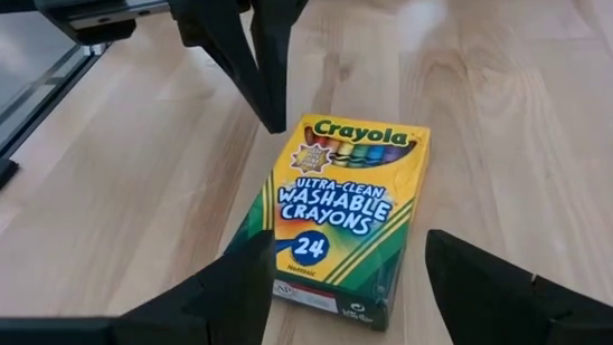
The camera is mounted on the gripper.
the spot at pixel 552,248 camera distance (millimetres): 161
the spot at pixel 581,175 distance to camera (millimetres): 184
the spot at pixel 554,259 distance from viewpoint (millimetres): 158
